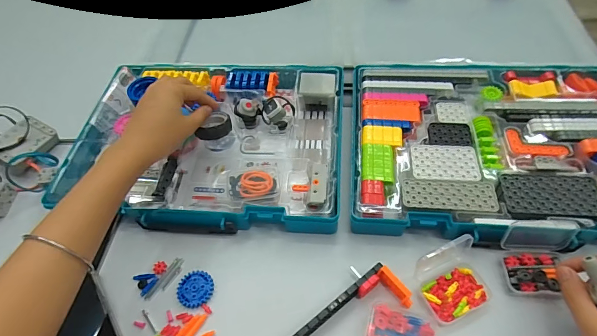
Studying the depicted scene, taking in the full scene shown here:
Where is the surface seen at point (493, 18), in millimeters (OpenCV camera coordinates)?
(370, -283, 676)

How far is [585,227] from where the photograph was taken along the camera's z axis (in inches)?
14.52

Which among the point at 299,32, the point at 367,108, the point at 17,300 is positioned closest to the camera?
the point at 17,300

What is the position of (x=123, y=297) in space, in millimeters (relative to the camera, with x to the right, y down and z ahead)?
(-194, 144, 397)

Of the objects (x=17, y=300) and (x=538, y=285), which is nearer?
(x=17, y=300)

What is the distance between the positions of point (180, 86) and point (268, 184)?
0.509 ft

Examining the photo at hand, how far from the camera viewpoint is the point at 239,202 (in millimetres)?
419

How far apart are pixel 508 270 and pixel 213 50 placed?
566mm

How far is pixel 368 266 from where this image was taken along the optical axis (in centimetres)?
39.1

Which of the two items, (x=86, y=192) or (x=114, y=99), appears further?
(x=114, y=99)

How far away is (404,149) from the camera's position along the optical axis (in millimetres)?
439

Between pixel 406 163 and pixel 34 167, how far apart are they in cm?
50.8

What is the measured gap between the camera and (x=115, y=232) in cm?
44.6

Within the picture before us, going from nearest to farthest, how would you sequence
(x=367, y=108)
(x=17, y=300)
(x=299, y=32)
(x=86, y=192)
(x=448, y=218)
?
1. (x=17, y=300)
2. (x=86, y=192)
3. (x=448, y=218)
4. (x=367, y=108)
5. (x=299, y=32)

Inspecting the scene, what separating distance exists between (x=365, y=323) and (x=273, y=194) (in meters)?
0.172

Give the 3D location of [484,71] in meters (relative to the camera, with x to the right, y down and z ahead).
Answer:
(0.263, -0.136, 0.505)

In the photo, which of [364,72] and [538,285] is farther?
[364,72]

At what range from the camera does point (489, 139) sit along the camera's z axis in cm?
43.8

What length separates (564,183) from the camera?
15.47 inches

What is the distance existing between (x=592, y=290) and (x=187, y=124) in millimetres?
431

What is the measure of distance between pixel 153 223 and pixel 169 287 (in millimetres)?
79

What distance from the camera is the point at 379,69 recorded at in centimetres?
52.1

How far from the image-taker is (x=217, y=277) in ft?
1.320
